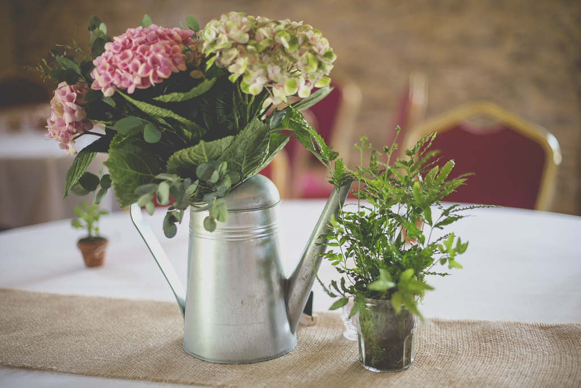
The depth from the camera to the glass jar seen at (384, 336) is 80.0 centimeters.
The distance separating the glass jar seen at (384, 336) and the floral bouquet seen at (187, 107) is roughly 36.2 centimeters.
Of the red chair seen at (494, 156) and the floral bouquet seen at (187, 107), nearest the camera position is the floral bouquet.
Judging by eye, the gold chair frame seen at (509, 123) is 188.3 centimeters from the camera.
